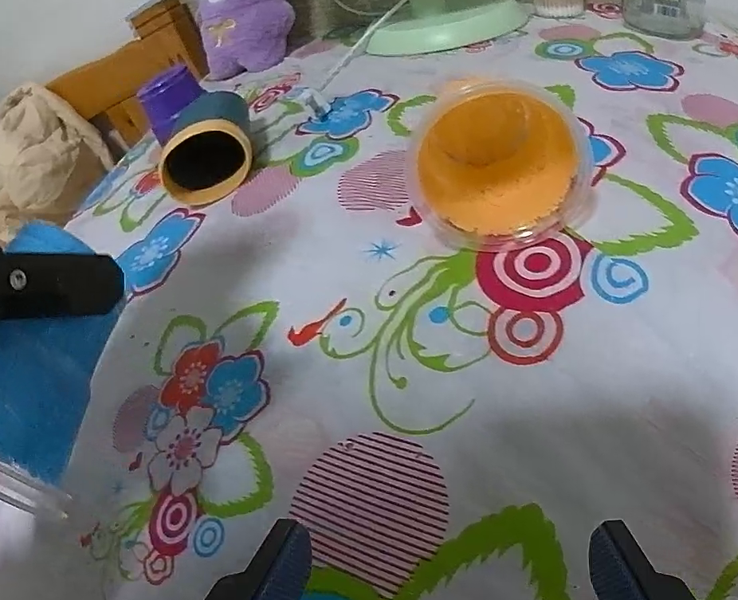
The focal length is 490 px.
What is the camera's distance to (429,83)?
36.4 cm

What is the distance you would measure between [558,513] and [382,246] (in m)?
0.149

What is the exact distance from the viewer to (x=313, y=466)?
6.70 inches

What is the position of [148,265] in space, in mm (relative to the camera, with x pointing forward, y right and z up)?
(314, -151, 29)

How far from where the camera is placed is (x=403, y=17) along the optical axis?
45.2 centimetres

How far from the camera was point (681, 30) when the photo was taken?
0.335 metres

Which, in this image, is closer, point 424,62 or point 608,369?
point 608,369

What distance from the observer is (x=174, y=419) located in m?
0.211

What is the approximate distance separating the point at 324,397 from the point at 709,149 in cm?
24.8

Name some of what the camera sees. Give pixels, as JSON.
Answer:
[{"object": "blue cup", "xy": [7, 391]}]

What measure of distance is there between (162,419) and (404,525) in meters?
0.130

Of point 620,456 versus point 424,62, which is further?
point 424,62

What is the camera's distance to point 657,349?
0.509 ft

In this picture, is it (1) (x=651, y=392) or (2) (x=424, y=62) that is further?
(2) (x=424, y=62)

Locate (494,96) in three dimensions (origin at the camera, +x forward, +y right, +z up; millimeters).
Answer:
(176, 45, 81)

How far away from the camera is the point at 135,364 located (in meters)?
0.248

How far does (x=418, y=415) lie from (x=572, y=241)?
0.339ft

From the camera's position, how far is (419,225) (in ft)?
0.794
